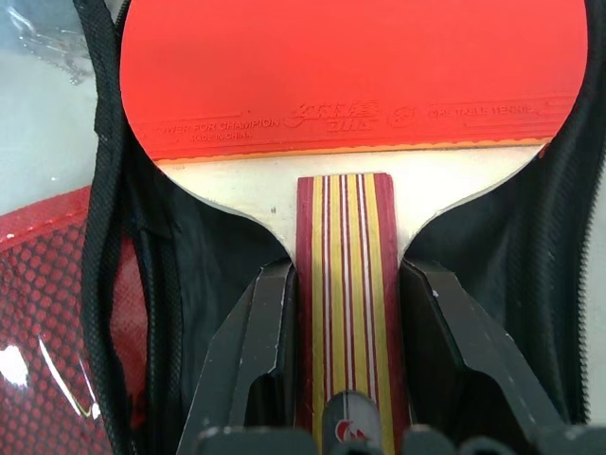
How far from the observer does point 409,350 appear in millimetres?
80

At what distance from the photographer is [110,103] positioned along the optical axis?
13.1cm

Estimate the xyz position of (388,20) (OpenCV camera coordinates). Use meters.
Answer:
(0.026, -0.060, 0.107)

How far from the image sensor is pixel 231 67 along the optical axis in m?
0.110

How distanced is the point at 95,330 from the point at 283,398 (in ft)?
0.265

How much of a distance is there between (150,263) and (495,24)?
12.6cm

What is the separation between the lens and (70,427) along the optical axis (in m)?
0.115

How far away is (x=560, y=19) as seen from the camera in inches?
3.96

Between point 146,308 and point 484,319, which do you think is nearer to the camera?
point 484,319

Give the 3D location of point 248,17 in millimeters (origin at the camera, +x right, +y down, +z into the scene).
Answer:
(-15, -63, 111)

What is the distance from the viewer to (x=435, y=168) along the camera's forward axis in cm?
9.9

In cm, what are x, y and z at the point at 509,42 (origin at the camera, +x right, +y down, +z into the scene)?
(5.8, -5.0, 10.1)

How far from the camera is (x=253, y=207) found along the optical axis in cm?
10.0

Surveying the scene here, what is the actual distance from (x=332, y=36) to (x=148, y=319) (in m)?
0.105

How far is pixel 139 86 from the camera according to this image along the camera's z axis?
110mm

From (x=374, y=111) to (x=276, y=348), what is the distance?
7.0 cm

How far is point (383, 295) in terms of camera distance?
0.274ft

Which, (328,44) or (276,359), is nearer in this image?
(276,359)

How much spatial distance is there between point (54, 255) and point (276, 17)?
0.349 ft

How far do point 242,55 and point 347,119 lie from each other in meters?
0.038

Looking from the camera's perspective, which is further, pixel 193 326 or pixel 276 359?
pixel 193 326
